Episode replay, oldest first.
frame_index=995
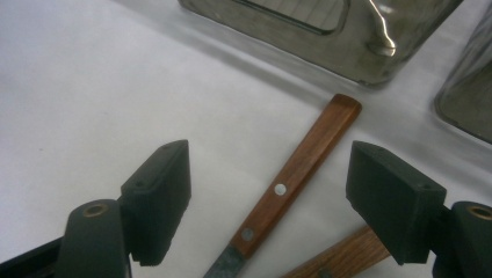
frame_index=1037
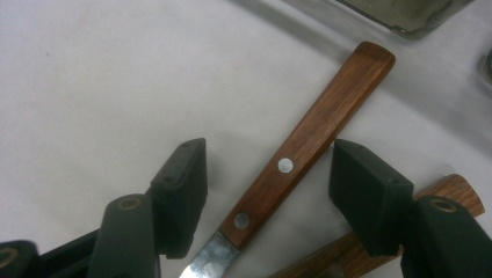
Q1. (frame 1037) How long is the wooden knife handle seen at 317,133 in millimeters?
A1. approximately 98 mm

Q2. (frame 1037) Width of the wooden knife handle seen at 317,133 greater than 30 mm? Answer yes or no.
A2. no

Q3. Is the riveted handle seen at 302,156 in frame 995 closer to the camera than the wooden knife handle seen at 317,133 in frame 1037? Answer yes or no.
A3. no

